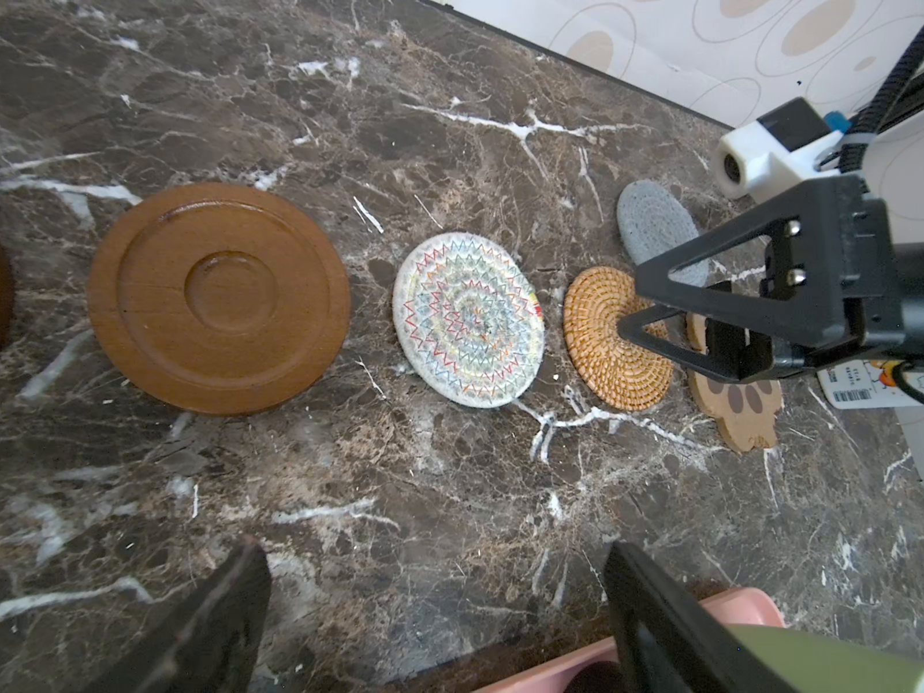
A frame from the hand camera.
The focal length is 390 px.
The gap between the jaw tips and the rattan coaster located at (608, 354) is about 0.230 meters.
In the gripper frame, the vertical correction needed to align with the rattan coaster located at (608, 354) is 0.043 meters down.
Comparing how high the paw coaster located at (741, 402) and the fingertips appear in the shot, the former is higher.
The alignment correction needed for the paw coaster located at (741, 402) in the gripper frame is 0.261 meters right and 0.100 meters down.
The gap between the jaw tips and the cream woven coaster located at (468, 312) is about 0.164 meters.
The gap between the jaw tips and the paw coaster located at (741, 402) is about 0.351 meters.
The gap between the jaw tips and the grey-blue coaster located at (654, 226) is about 0.355 meters.
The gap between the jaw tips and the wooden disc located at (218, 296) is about 0.157 meters.
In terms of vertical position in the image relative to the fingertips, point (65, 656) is further down.
